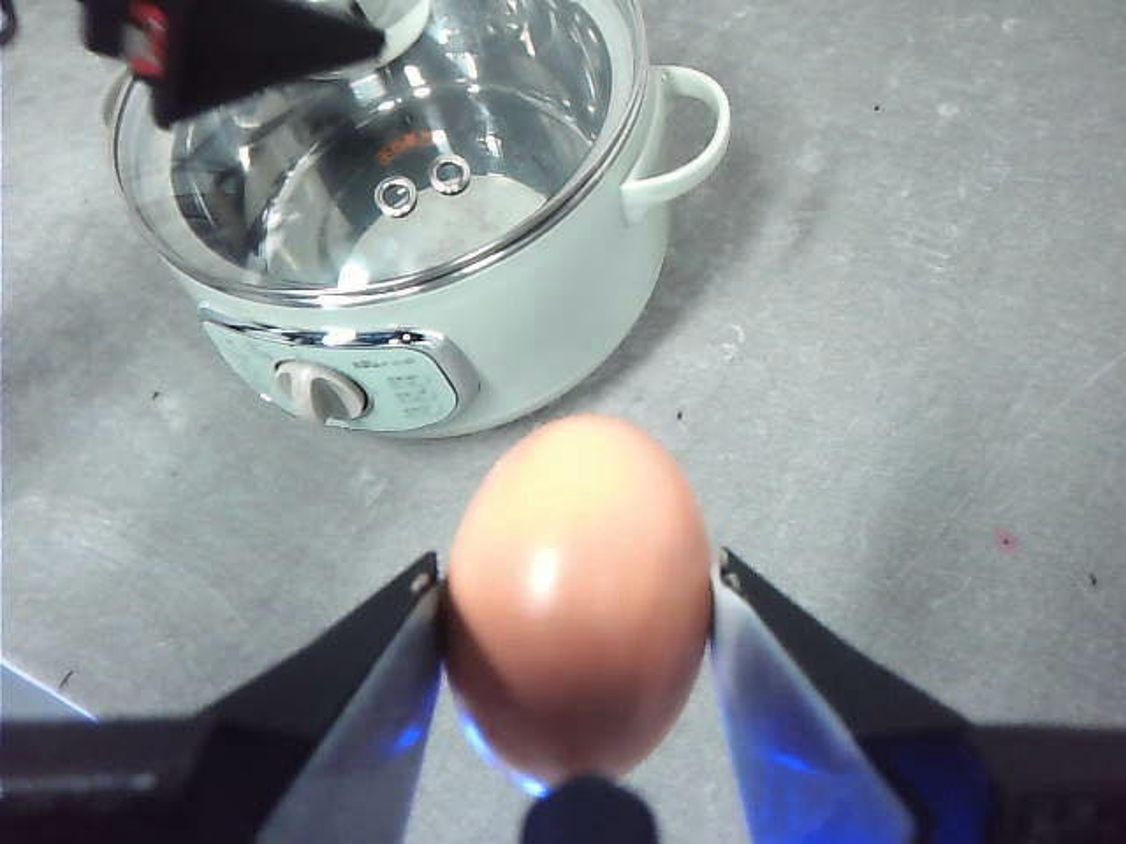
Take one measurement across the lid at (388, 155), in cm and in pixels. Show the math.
Real span ≈ 22.1 cm
Edge pixels: (142, 224), (642, 84)
Span in the image = √((642 - 142)² + (224 - 84)²) = 519 px
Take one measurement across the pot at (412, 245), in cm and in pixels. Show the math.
Real span ≈ 23.0 cm
Edge pixels: (187, 288), (727, 141)
Span in the image = √((727 - 187)² + (288 - 141)²) = 560 px
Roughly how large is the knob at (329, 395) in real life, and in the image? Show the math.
Real span ≈ 3.9 cm
Edge pixels: (276, 381), (366, 406)
Span in the image = √((366 - 276)² + (406 - 381)²) = 93 px
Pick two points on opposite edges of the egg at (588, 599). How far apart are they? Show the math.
Real span ≈ 3.9 cm
Edge pixels: (445, 604), (709, 595)
Span in the image = √((709 - 445)² + (604 - 595)²) = 264 px
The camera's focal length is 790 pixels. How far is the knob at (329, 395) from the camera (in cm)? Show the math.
Distance = focal length × real span / span in the image = 790 × 3.9 / 93 = 33.1 cm
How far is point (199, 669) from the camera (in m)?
0.38
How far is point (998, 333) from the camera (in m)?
0.41
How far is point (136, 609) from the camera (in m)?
0.40
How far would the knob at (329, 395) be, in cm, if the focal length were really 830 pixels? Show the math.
Distance = focal length × real span / span in the image = 830 × 3.9 / 93 = 34.8 cm
